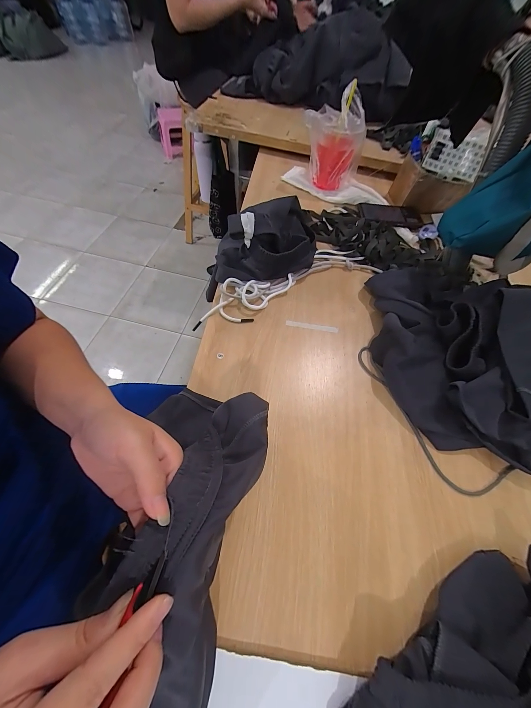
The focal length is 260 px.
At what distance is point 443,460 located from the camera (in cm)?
37.0

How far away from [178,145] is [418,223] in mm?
2353

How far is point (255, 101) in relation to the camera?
901mm

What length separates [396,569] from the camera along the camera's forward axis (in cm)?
30.3

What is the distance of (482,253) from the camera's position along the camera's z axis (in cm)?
46.1

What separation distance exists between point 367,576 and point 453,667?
87 mm

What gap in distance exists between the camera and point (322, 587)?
288 mm

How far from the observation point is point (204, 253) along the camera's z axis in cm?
166.7

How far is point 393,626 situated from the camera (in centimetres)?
27.4

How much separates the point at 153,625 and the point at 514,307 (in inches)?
21.26

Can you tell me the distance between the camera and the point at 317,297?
0.515 meters

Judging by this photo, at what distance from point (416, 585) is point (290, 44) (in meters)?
1.428

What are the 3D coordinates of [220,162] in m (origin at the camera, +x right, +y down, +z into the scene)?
(-0.190, -0.808, 1.081)

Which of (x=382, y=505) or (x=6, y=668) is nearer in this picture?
(x=6, y=668)

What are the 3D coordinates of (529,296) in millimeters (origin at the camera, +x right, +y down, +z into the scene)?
(399, -87, 387)

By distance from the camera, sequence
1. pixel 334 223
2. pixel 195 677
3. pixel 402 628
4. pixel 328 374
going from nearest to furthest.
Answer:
pixel 195 677, pixel 402 628, pixel 328 374, pixel 334 223

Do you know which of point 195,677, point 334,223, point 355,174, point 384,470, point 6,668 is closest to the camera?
point 6,668

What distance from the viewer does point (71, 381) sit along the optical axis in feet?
0.826

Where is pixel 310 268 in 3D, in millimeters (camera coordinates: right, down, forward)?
(95, -182, 542)

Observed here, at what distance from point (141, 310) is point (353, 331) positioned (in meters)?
1.263

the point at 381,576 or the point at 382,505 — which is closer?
the point at 381,576

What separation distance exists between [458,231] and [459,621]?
0.503m

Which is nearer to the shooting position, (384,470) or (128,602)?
(128,602)
